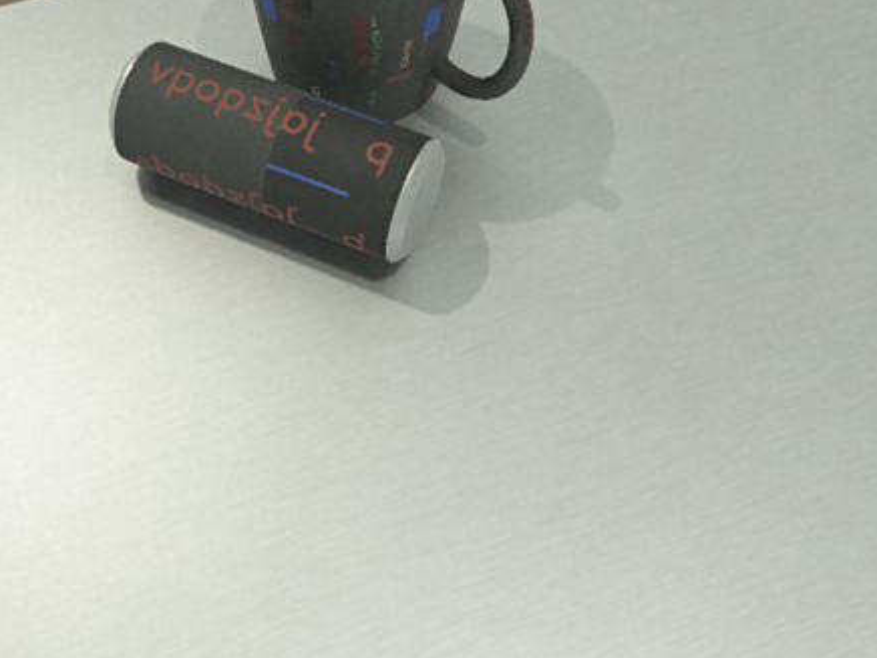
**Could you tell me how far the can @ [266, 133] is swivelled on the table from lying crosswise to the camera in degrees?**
22

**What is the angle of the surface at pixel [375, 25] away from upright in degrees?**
3

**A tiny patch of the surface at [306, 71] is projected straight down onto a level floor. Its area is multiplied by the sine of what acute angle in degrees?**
7

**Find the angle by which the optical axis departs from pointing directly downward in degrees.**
31

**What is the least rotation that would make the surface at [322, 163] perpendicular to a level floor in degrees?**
57

